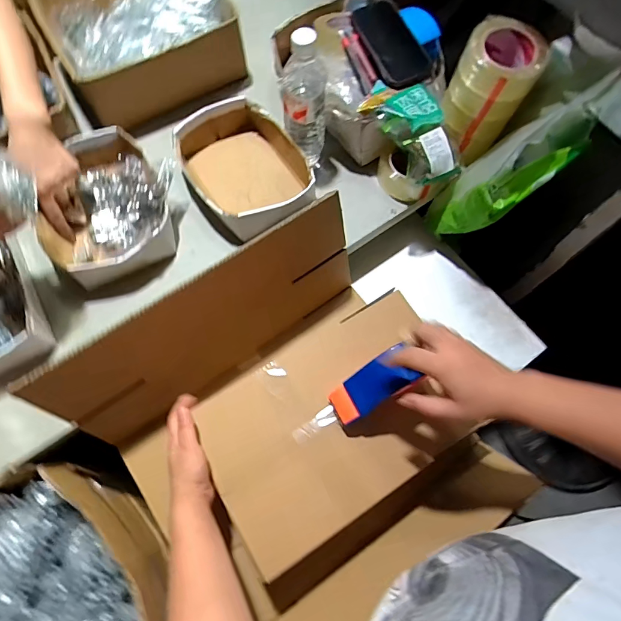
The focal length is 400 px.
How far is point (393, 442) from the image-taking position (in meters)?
0.55

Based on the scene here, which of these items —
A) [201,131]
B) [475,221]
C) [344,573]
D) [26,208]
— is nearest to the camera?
[26,208]

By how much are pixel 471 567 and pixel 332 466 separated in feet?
0.76

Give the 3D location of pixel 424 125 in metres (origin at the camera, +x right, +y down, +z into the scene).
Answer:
(0.185, -0.301, 0.654)

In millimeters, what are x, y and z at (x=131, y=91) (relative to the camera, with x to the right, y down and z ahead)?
(-323, -394, 726)

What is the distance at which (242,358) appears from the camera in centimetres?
68.3

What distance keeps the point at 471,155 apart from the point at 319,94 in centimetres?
35.0

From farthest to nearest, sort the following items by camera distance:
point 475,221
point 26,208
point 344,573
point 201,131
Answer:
1. point 201,131
2. point 475,221
3. point 344,573
4. point 26,208

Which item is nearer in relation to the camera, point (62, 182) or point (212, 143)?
point (62, 182)

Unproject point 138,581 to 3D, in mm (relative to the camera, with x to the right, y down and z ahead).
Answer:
(-225, 355, 528)

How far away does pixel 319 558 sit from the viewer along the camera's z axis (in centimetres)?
59.3

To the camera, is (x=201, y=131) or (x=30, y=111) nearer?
(x=30, y=111)

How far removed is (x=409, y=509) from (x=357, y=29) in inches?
31.84

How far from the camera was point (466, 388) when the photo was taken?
41.0cm

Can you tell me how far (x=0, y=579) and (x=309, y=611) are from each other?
420 mm

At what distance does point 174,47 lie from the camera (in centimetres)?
71.0

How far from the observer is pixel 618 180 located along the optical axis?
0.66 metres

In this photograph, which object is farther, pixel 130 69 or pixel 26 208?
pixel 130 69

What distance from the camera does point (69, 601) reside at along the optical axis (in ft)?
1.79

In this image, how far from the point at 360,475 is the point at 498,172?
491mm

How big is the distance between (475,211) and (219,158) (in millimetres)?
472

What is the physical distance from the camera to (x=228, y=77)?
82.1cm

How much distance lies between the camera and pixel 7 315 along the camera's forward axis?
62.9 cm
